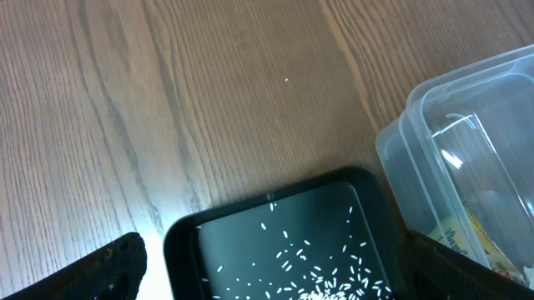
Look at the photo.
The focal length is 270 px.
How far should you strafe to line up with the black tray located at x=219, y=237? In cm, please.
4.6 centimeters left
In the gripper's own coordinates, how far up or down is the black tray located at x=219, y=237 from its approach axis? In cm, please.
11.5 centimeters down
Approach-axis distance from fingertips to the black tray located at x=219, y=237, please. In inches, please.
4.9 inches
